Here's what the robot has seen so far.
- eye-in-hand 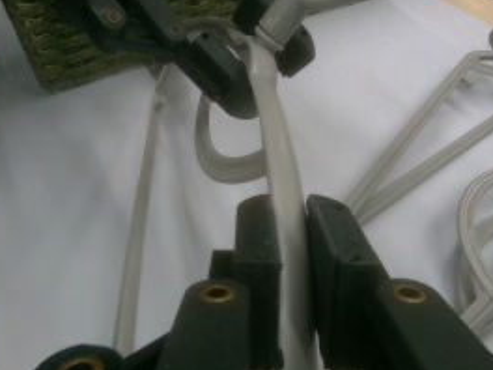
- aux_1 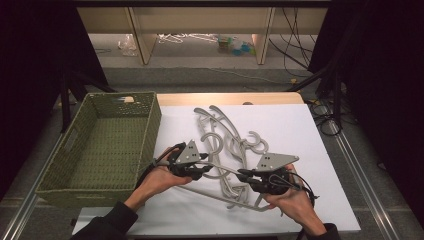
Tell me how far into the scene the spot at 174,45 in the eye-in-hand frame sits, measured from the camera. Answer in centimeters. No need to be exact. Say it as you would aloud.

seventeen centimetres

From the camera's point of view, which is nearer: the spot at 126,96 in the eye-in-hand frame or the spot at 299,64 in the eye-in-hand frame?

the spot at 299,64 in the eye-in-hand frame

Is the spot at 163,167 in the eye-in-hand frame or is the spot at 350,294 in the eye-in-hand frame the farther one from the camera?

the spot at 163,167 in the eye-in-hand frame

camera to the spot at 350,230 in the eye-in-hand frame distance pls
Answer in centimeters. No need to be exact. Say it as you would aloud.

nine centimetres

